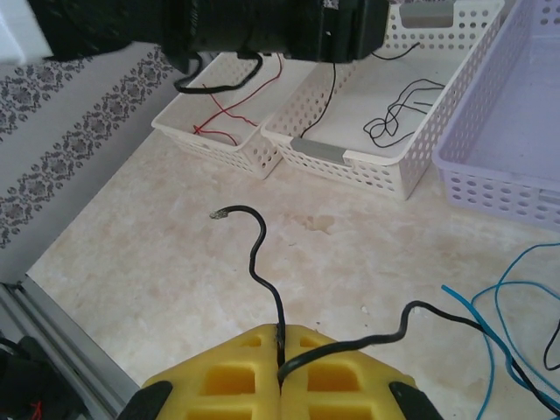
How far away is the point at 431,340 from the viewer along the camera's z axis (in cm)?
31.5

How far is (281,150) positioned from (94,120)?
493 mm

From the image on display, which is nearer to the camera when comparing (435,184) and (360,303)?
(360,303)

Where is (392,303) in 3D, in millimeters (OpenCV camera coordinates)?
(114, 91, 349)

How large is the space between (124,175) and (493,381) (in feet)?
2.296

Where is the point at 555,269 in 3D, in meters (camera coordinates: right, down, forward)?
(0.249, 0.050, 0.308)

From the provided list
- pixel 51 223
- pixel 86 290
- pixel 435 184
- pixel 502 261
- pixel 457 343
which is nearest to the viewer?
pixel 457 343

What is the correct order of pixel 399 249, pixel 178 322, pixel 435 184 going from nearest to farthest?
pixel 399 249 → pixel 435 184 → pixel 178 322

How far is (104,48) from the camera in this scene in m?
0.223

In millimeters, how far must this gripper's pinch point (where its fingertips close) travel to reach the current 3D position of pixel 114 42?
223

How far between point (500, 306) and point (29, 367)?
1.813 feet

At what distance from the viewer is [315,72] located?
0.511 meters

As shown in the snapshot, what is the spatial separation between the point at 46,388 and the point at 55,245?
11.90 inches

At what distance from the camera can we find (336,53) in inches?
11.88

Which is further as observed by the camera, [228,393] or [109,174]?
[109,174]

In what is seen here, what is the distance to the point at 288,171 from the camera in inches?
20.64

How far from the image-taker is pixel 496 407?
0.884 ft

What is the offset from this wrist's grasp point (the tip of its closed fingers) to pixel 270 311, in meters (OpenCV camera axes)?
(-0.012, 0.078, 0.304)

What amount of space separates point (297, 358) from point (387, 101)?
0.519 meters

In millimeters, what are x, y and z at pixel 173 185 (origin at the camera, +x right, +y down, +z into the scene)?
(-193, -50, 623)

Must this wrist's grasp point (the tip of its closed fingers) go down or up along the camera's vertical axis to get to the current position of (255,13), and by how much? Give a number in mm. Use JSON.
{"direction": "up", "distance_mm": 187}

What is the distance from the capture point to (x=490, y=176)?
0.299 metres

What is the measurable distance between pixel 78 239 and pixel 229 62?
0.453 meters

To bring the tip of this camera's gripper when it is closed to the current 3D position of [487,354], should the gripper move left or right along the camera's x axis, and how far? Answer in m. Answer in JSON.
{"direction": "right", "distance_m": 0.177}

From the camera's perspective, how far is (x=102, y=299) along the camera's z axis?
1.709 ft

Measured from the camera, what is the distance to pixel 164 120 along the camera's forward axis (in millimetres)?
633

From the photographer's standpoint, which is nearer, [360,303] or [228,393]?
[228,393]
